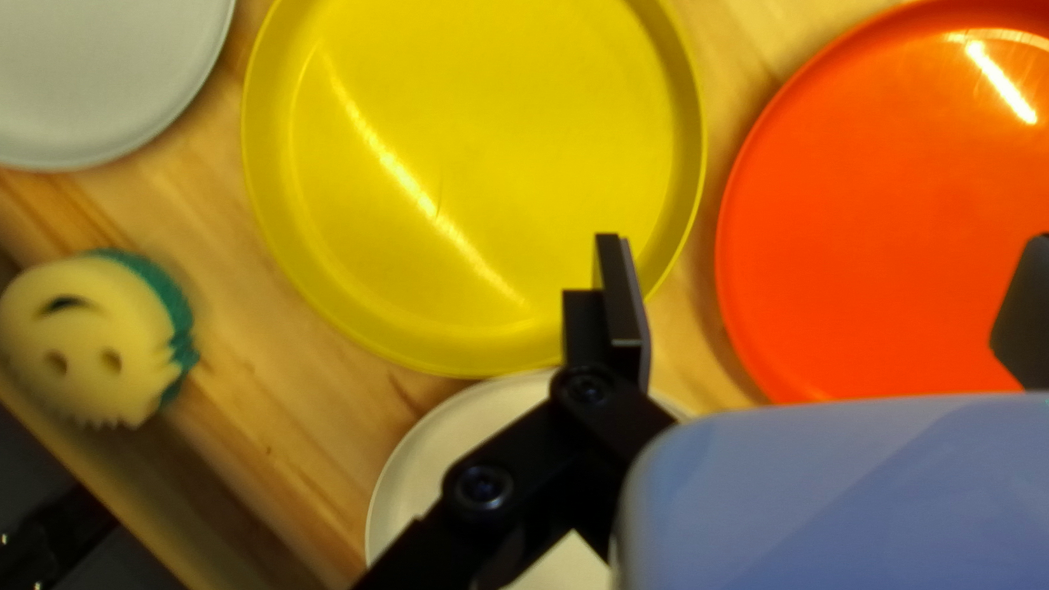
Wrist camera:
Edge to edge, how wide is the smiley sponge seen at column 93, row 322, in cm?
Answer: 10.4 centimeters.
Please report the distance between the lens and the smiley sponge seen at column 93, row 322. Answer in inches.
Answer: 15.3 inches.
